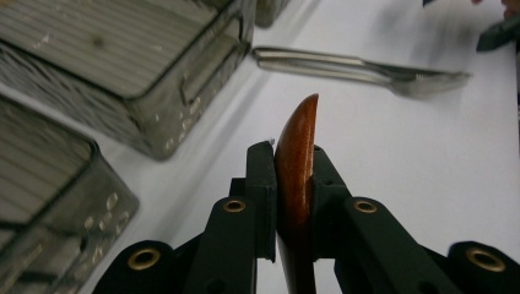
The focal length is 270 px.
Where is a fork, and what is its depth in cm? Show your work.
Pixel: (412, 82)
Opposite edges: (256, 59), (457, 87)
Apparent span = √((457 − 256)² + (87 − 59)²) = 203 px
Real span ≈ 20.6 cm
Depth = focal length × real span / apparent span = 270 × 20.6 / 203 = 27.4 cm
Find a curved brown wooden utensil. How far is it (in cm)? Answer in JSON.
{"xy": [294, 150], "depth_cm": 8.3}
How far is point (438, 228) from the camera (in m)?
0.197
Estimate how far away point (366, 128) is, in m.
0.234
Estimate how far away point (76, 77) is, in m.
0.136
